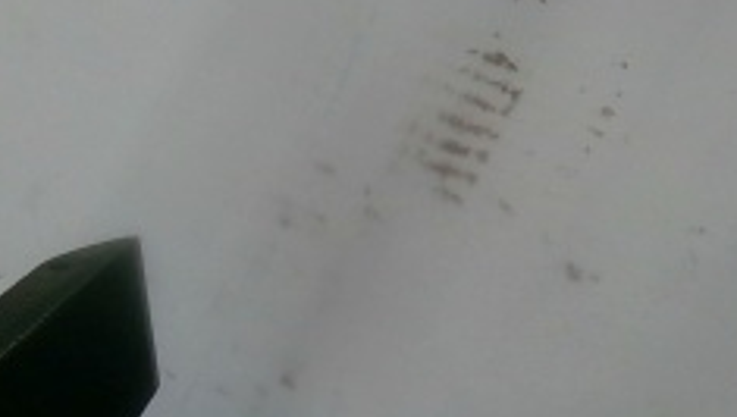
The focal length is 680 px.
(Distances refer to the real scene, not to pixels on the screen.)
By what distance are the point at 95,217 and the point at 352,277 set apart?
13.0 centimetres

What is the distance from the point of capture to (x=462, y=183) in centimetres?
31.8

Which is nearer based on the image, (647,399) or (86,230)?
(647,399)

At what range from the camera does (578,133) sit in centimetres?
31.3

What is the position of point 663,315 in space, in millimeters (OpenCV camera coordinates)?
(136, 49, 307)

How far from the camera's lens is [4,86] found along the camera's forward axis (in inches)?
13.45

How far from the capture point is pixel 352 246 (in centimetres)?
32.2

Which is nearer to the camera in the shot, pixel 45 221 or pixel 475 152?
pixel 475 152

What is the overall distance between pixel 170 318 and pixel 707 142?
26.5 cm

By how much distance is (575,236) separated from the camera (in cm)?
31.2

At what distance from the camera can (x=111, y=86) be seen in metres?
0.336

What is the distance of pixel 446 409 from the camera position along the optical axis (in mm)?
316

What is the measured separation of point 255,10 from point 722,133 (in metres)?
0.224

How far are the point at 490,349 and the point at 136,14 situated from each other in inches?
9.22

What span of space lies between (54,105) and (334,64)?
0.140 metres

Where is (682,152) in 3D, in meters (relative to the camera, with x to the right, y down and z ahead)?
(0.144, -0.026, 0.308)

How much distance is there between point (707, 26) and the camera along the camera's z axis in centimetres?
30.8

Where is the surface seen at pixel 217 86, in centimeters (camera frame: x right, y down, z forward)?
(-7.2, -5.8, 33.0)

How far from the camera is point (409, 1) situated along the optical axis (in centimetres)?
32.2

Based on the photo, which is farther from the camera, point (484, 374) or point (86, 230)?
point (86, 230)

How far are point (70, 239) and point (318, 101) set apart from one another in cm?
14.0
